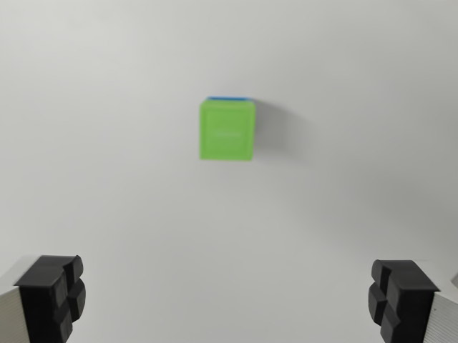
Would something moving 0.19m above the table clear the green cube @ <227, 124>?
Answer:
yes
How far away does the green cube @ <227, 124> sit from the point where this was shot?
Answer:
0.353m
